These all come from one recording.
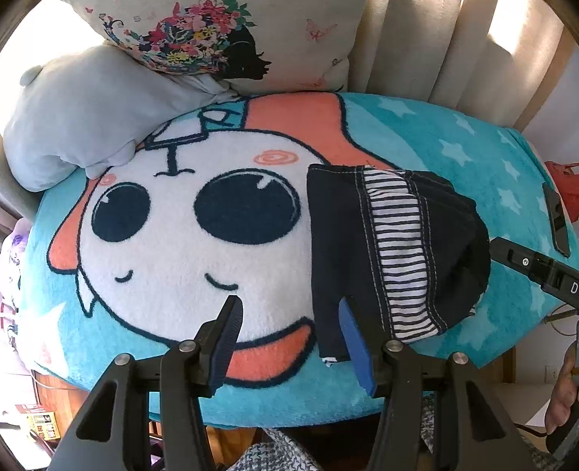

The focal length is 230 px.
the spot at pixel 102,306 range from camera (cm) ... 18
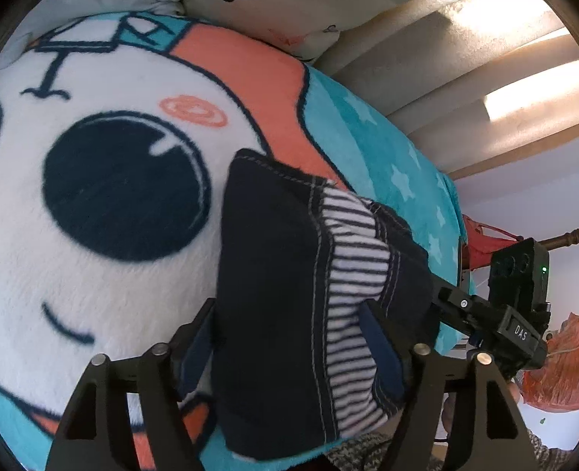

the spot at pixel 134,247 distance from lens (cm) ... 10
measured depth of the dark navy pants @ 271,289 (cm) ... 11
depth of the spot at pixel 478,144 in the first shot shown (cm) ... 28
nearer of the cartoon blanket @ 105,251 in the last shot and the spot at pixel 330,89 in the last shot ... cartoon blanket @ 105,251 in the last shot
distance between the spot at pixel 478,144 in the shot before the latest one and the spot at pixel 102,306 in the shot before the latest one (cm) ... 60
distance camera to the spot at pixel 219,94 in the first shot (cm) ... 29
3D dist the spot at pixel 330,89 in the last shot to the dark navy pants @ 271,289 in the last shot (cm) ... 24
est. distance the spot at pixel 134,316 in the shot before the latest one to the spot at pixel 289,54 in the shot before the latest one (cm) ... 34
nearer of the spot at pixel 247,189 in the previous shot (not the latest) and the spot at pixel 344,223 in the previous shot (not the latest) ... spot at pixel 344,223 in the previous shot (not the latest)
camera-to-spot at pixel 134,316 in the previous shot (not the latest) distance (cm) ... 18
